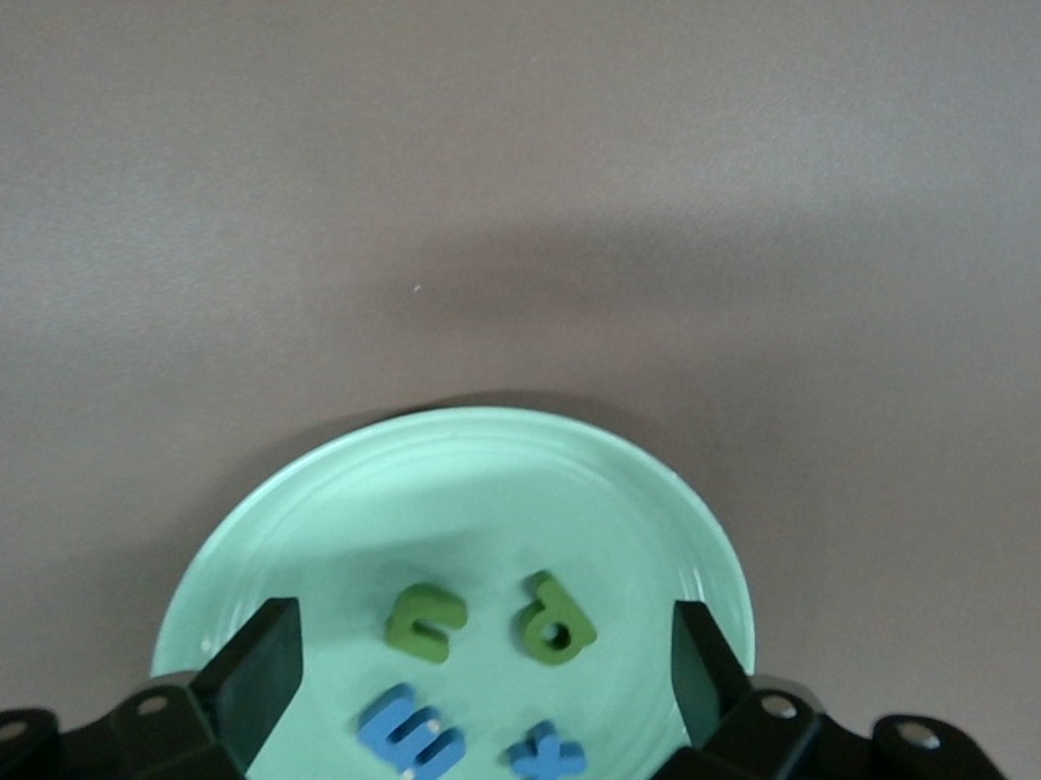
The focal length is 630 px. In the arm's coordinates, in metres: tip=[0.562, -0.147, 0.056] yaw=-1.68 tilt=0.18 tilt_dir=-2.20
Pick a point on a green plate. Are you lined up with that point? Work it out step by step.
Green plate: pixel (467, 502)
Where the gripper would land: (470, 546)
Gap right in the picture ≈ -0.001 m
Gap up in the picture ≈ 0.016 m
Picture right, in the arm's axes = (cos(yaw), sin(yaw)) = (cos(-1.68), sin(-1.68)) = (-0.109, -0.994)
Picture up, in the arm's axes = (-sin(yaw), cos(yaw)) = (0.994, -0.109)
Move = gap right × picture right + gap up × picture up = -0.001 × (-0.109, -0.994) + 0.016 × (0.994, -0.109) = (0.016, -0.001) m
Goal = tip + move = (0.562, -0.147) + (0.016, -0.001) = (0.578, -0.148) m
Distance to move = √(0.016² + (-0.001)²) = 0.016 m
Lined up (within 0.02 m)? 0.016 < 0.02, so yes
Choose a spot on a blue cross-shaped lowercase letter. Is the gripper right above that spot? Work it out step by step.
Blue cross-shaped lowercase letter: pixel (399, 732)
Where the gripper would land: (470, 546)
Gap right in the picture ≈ -0.028 m
Gap up in the picture ≈ -0.071 m
Picture right, in the arm's axes = (cos(yaw), sin(yaw)) = (cos(-1.68), sin(-1.68)) = (-0.109, -0.994)
Picture up, in the arm's axes = (-sin(yaw), cos(yaw)) = (0.994, -0.109)
Move = gap right × picture right + gap up × picture up = -0.028 × (-0.109, -0.994) + (-0.071) × (0.994, -0.109) = (-0.068, 0.036) m
Goal = tip + move = (0.562, -0.147) + (-0.068, 0.036) = (0.494, -0.111) m
Distance to move = √((-0.068)² + 0.036²) = 0.077 m
Lined up (within 0.02 m)? 0.077 ≥ 0.02, so no
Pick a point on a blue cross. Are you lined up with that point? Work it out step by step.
Blue cross: pixel (544, 756)
Where the gripper would land: (470, 546)
Gap right in the picture ≈ 0.025 m
Gap up in the picture ≈ -0.086 m
Picture right, in the arm's axes = (cos(yaw), sin(yaw)) = (cos(-1.68), sin(-1.68)) = (-0.109, -0.994)
Picture up, in the arm's axes = (-sin(yaw), cos(yaw)) = (0.994, -0.109)
Move = gap right × picture right + gap up × picture up = 0.025 × (-0.109, -0.994) + (-0.086) × (0.994, -0.109) = (-0.088, -0.015) m
Goal = tip + move = (0.562, -0.147) + (-0.088, -0.015) = (0.474, -0.162) m
Distance to move = √((-0.088)² + (-0.015)²) = 0.089 m
Lined up (within 0.02 m)? 0.089 ≥ 0.02, so no
